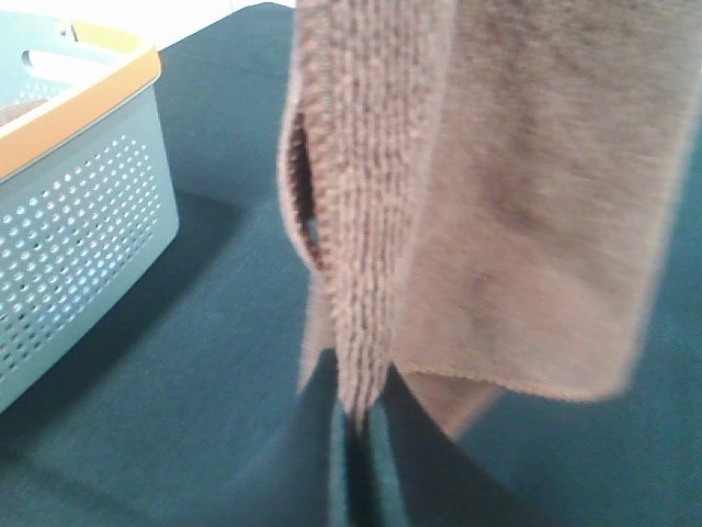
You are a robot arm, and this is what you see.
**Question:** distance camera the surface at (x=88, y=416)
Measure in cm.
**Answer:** 40.5

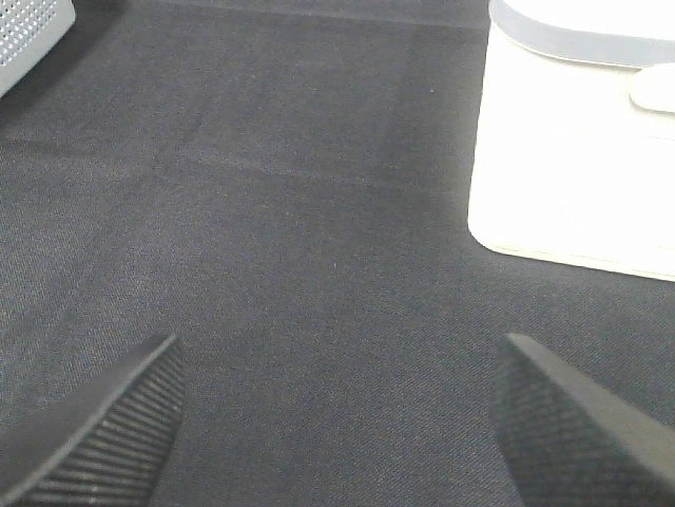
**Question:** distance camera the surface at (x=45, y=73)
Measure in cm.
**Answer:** 63.7

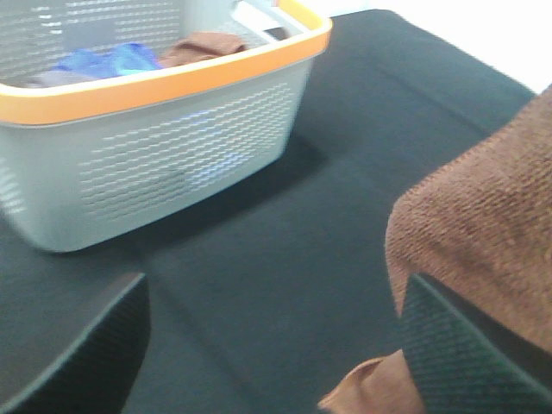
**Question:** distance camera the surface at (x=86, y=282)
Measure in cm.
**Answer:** 42.0

